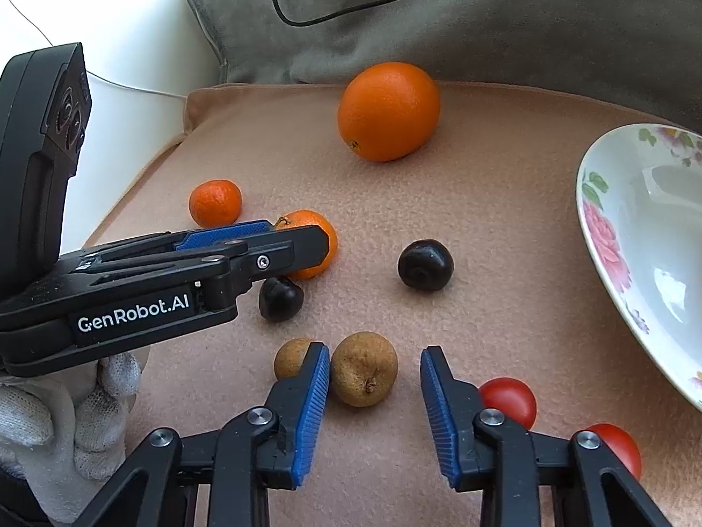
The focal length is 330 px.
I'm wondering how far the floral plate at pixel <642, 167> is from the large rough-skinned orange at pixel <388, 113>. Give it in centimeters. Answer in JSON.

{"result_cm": 15.4}

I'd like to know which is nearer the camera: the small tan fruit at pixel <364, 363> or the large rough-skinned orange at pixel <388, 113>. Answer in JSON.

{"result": "small tan fruit"}

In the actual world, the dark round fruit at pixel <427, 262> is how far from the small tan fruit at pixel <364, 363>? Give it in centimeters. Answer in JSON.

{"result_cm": 5.1}

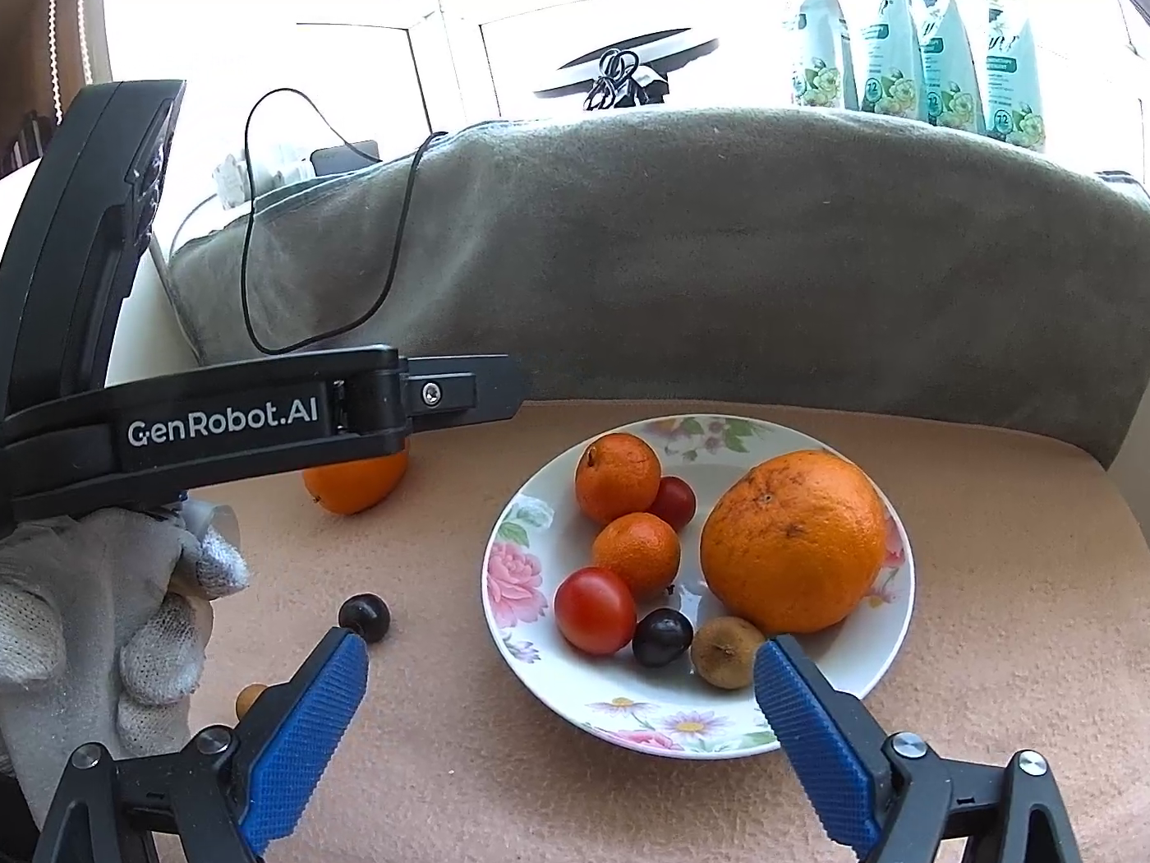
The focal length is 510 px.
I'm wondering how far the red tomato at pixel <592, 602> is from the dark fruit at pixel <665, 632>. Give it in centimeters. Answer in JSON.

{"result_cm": 2.9}

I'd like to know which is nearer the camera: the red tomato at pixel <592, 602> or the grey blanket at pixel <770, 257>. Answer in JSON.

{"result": "red tomato"}

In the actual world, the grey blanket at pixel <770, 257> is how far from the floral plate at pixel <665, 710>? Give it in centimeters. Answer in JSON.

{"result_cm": 21.6}

